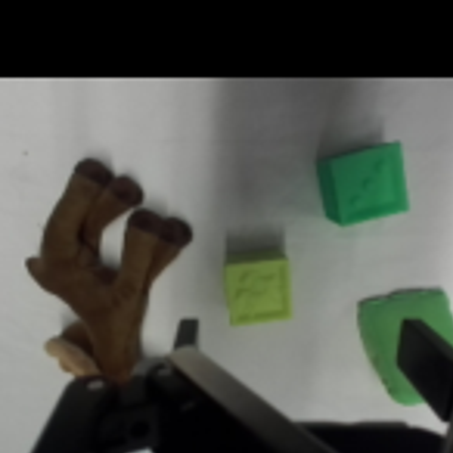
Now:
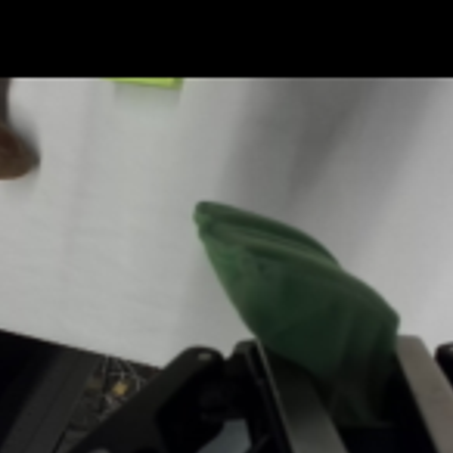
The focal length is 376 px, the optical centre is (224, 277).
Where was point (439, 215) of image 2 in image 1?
out of view
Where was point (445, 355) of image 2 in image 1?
on the gripper
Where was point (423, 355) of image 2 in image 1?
on the gripper
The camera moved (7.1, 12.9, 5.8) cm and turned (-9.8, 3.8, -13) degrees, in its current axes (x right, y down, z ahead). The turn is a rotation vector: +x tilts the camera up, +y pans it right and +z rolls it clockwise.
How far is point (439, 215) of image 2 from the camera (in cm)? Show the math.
Match in image 1: out of view, so can't triangulate
Estimated depth ≈ 36.0 cm
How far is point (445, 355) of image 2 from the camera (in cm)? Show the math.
Match in image 1: it moves with the camera, so can't triangulate
Estimated depth ≈ 11.3 cm
